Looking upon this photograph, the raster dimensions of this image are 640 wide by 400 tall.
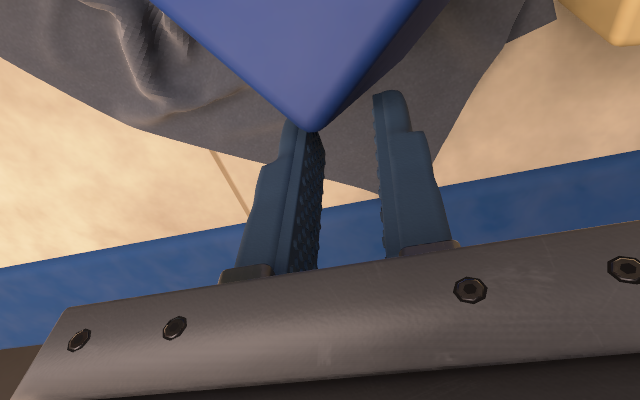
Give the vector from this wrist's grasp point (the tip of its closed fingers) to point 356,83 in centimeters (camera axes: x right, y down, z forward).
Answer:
(0.0, -0.5, -3.6)

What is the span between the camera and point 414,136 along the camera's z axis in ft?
0.378

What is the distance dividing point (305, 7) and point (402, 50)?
0.271ft

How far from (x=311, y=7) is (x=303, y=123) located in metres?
0.032

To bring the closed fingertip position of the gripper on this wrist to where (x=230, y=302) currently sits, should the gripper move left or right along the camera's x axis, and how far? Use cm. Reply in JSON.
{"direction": "left", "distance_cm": 2.6}

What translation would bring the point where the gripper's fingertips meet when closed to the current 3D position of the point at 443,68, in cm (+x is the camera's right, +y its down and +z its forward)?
(7.7, -6.5, 13.6)

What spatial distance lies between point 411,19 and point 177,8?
67 millimetres

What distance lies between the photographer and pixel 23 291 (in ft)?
1.630

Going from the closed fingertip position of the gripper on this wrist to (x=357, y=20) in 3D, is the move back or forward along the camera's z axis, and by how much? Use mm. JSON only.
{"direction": "back", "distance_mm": 48}

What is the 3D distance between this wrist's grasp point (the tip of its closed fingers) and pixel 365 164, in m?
0.198

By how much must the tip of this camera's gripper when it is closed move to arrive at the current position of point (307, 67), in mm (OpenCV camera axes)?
(-14, -9, -38)

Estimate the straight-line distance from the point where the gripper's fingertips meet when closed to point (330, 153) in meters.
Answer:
0.191

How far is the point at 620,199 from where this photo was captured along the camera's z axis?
0.348 m

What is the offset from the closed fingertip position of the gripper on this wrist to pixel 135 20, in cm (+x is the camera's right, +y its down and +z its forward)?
(-12.7, -8.6, 10.7)

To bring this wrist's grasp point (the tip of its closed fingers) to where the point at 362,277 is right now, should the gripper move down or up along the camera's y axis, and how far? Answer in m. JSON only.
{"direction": "down", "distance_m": 0.041}

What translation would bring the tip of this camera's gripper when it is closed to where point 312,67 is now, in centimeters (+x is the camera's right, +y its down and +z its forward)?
(-1.2, -0.9, -3.8)

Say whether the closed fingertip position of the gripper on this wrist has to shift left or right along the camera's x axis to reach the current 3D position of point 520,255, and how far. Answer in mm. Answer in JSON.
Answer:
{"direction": "right", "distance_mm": 20}

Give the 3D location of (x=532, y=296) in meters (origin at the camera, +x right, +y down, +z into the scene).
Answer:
(0.030, 0.014, 0.057)

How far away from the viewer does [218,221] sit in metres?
0.406

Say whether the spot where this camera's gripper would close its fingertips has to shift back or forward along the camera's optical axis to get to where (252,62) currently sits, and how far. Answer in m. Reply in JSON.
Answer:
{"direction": "back", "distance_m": 0.033}
